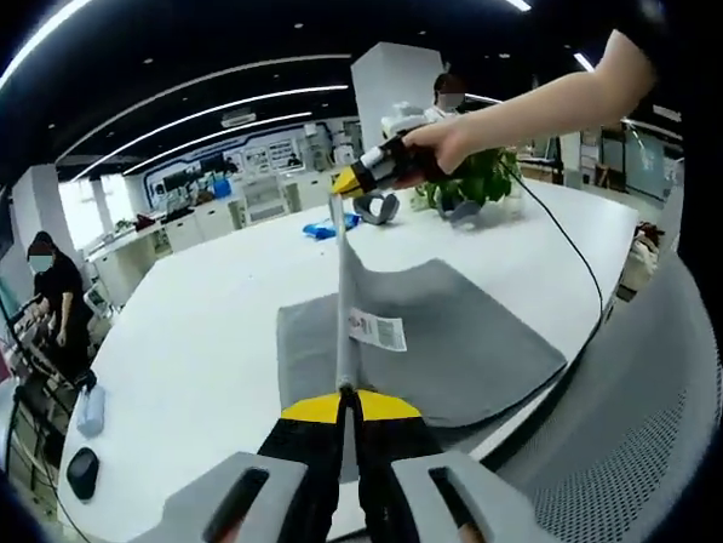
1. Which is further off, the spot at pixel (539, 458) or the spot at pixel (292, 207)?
The spot at pixel (292, 207)
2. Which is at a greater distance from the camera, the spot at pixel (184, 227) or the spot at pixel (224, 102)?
The spot at pixel (224, 102)
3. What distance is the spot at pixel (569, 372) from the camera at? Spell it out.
Twenty-four centimetres
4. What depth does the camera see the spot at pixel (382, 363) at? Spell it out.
Thirty-two centimetres
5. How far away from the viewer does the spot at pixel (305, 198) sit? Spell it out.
Two hundred eighty-two centimetres
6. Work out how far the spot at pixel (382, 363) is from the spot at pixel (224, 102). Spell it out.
Five hundred forty-seven centimetres
